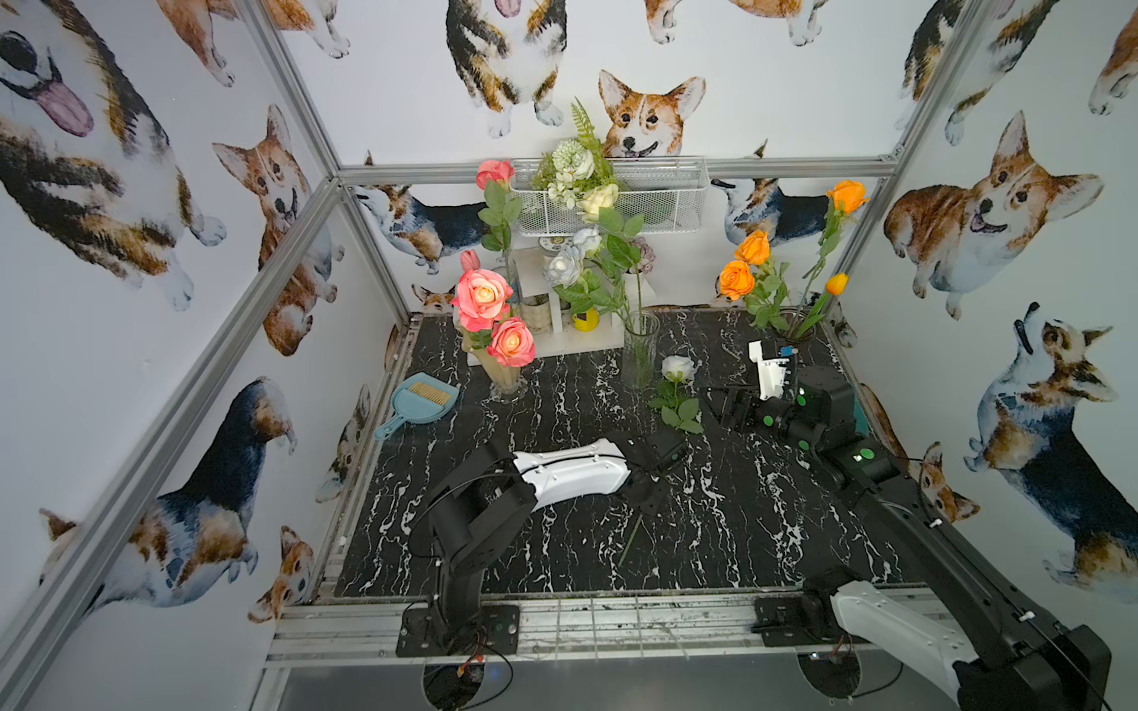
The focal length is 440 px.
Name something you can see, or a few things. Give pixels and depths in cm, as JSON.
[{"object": "orange tulip", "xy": [837, 283], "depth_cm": 85.7}, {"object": "purple glass vase", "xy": [792, 326], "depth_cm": 95.0}, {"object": "woven small jar", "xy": [536, 310], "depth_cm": 113.6}, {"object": "clear glass cylinder vase", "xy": [640, 332], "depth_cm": 99.9}, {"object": "teal dustpan with brush", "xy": [420, 398], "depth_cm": 104.6}, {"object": "yellow fluted vase", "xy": [507, 387], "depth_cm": 104.0}]
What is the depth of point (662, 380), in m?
1.099
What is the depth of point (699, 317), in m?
1.234
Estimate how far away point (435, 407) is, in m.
1.033
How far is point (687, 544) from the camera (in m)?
0.845
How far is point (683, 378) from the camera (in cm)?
106.6
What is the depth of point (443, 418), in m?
1.025
